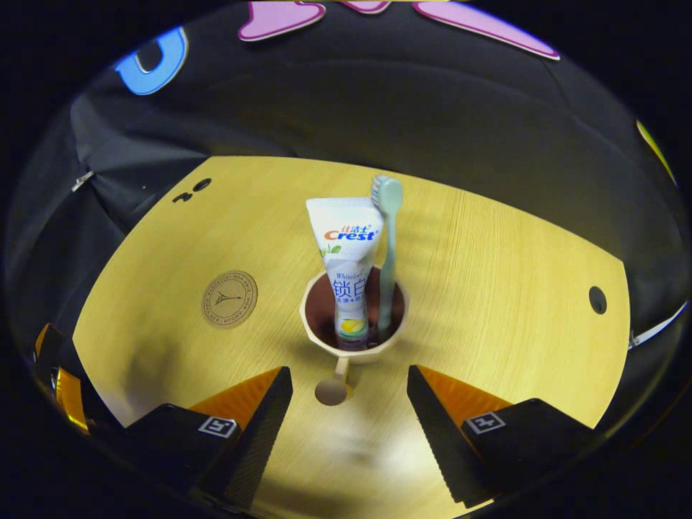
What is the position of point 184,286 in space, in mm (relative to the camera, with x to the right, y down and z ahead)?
(-259, 47, 303)

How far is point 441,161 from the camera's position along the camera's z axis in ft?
1.010

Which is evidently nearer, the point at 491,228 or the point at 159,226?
the point at 491,228

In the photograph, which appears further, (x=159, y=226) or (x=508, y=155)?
(x=159, y=226)

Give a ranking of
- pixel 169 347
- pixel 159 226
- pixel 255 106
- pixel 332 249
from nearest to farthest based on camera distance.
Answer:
pixel 332 249 < pixel 169 347 < pixel 255 106 < pixel 159 226

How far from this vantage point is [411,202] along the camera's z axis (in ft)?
1.144

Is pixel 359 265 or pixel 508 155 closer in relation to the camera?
pixel 359 265

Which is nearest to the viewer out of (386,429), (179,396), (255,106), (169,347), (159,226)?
(386,429)

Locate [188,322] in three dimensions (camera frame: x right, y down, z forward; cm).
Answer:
(-22.7, 10.1, 26.6)

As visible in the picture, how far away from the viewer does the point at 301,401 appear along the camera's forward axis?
199mm

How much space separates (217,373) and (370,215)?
10.64 inches

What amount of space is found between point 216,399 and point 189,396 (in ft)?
0.716

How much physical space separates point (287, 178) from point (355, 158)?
0.140 m

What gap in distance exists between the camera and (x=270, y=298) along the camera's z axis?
0.277 metres

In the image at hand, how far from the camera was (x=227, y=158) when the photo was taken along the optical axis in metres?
0.541

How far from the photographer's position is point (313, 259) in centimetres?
30.5

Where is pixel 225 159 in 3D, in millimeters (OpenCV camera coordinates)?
(-343, -326, 541)

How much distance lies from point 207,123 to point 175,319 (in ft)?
1.535

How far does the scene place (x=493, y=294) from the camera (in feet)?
0.802

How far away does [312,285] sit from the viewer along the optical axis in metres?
0.172

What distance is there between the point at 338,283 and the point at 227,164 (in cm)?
57.1

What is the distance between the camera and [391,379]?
206 millimetres

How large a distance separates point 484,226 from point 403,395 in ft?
0.940
